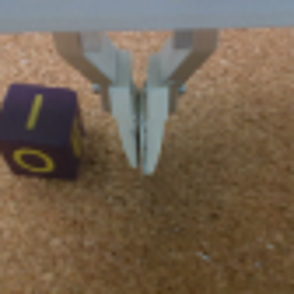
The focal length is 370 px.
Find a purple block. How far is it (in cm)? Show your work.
Pixel: (43, 127)
Endpoints: (42, 89), (42, 176)
Size in the image = 176 - 89 = 87 px
Real size ≈ 4.5 cm
Distance = focal length × real size / size in the image = 370 × 4.5 / 87 = 19.1 cm
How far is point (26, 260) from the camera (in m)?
0.176
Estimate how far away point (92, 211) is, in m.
0.191
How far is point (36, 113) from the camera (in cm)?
17.9
